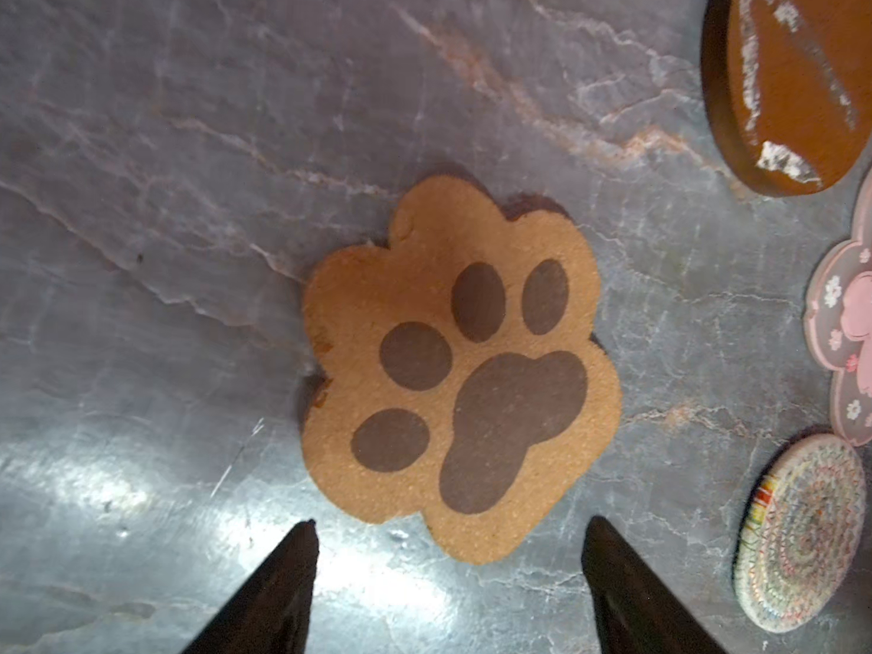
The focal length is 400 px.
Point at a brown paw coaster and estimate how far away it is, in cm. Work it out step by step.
Location: (458, 368)
Endpoints: (405, 515), (510, 221)
Size in pixels = √((510 − 405)² + (515 − 221)²) = 312 px
Real size ≈ 10.1 cm
Depth = focal length × real size ÷ size in pixels = 400 × 10.1 ÷ 312 = 12.9 cm
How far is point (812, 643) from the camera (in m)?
0.249
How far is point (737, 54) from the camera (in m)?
0.156
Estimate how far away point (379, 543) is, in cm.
13.7
